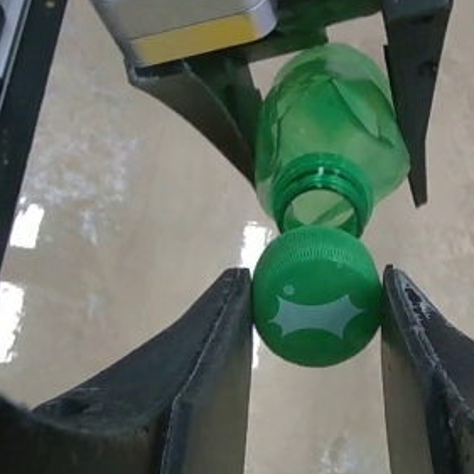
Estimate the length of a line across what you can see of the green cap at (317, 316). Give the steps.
Real size ≈ 3.0 cm
Opposite edges: (317, 226), (317, 366)
Size in the image = 366 − 226 = 140 px
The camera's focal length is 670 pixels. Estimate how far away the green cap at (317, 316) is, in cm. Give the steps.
Depth = focal length × real size ÷ size in the image = 670 × 3.0 ÷ 140 = 14.4 cm
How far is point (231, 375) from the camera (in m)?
0.087
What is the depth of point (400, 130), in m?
0.264
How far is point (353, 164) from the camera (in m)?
0.212
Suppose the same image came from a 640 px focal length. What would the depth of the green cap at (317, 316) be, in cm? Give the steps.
Depth = focal length × real size ÷ size in the image = 640 × 3.0 ÷ 140 = 13.7 cm
